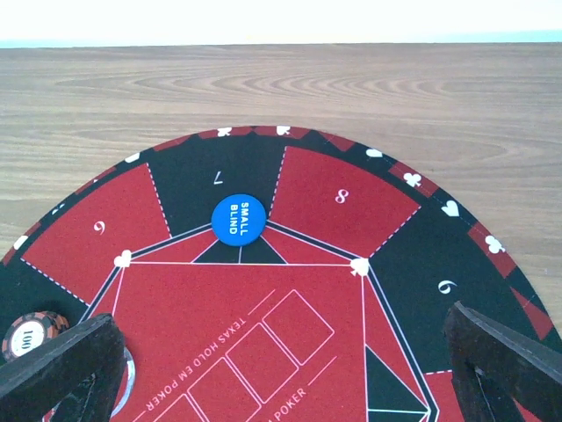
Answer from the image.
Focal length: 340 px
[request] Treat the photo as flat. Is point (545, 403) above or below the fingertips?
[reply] Below
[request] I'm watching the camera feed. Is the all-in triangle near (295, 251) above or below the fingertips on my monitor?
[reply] Above
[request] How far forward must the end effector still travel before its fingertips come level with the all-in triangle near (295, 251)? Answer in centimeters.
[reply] Approximately 17.4 centimeters
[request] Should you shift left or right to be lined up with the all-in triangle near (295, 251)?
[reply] Right
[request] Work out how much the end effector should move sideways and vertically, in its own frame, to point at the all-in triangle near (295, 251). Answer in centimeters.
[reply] 1.0 centimeters right, then 8.5 centimeters down
